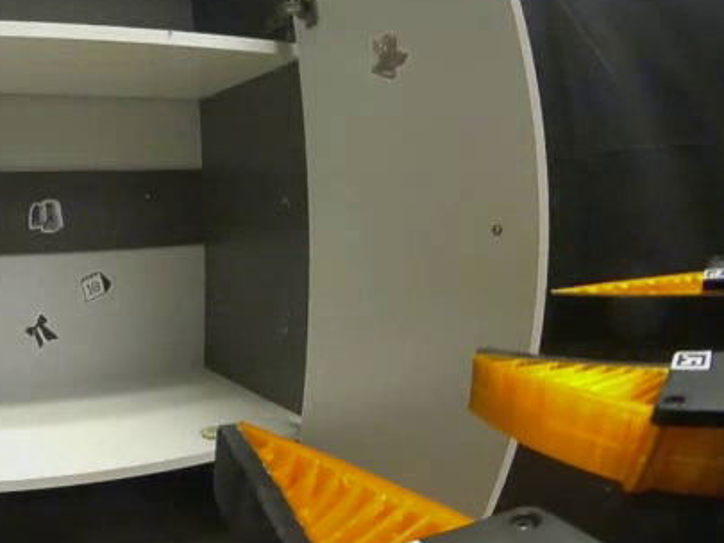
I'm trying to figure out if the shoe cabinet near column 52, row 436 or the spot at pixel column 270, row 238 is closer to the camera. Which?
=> The shoe cabinet near column 52, row 436.
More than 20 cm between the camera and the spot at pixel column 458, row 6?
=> Yes.
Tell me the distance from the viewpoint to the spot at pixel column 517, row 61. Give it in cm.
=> 37.1 cm.
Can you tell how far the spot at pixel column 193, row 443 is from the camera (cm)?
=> 55.8 cm.
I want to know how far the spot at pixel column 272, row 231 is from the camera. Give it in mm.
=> 664 mm.
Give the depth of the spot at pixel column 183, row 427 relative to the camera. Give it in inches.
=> 23.6 in.
